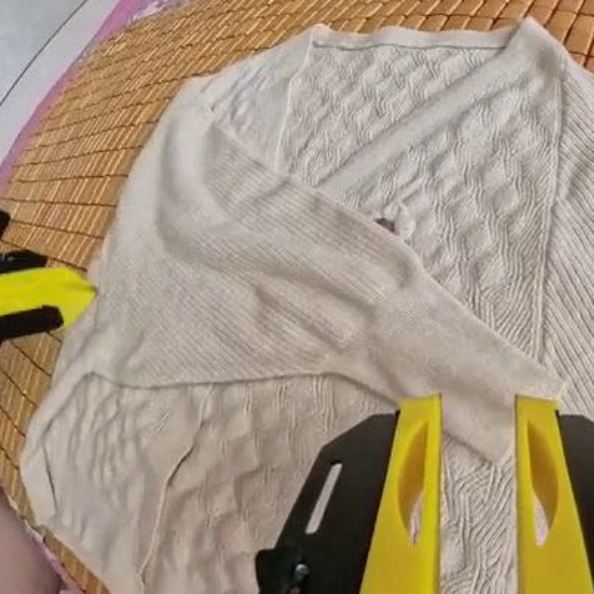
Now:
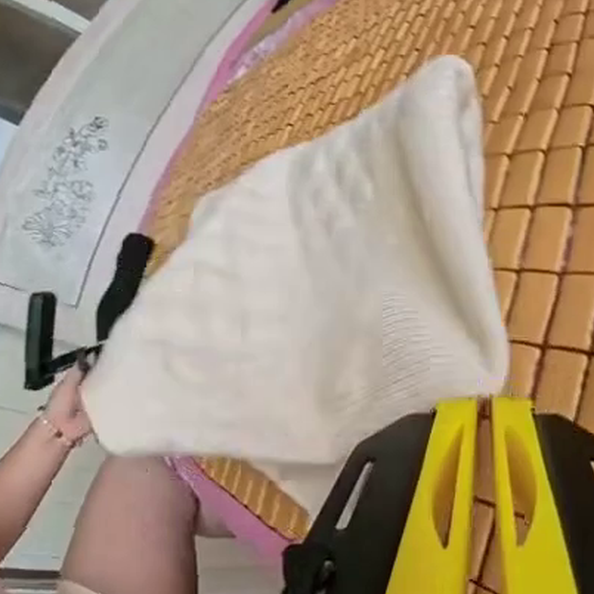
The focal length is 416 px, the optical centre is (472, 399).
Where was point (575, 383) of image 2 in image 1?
out of view
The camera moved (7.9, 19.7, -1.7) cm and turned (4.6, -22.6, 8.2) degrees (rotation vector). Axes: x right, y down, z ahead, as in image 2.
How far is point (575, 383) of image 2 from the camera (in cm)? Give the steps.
In image 1: out of view, so can't triangulate
Estimated depth ≈ 20.9 cm
